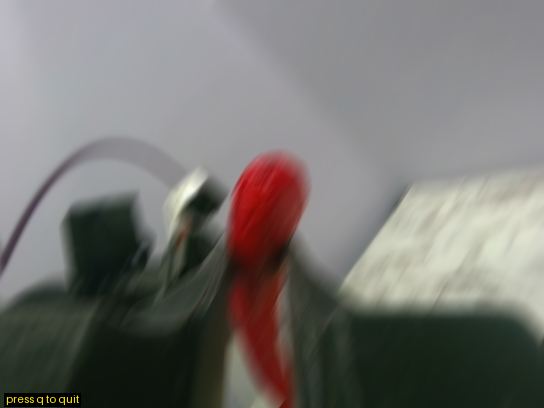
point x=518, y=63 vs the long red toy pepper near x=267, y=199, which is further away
point x=518, y=63
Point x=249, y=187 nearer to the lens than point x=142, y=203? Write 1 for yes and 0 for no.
1
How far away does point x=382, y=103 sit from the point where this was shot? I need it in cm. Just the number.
62.6
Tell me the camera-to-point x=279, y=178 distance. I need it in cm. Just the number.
12.5
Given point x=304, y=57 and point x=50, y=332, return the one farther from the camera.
point x=304, y=57
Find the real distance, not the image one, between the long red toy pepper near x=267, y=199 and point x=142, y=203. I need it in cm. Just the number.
55.9
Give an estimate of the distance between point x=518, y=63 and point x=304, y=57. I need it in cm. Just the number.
37.3
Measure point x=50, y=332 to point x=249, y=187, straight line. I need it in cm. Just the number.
9.6
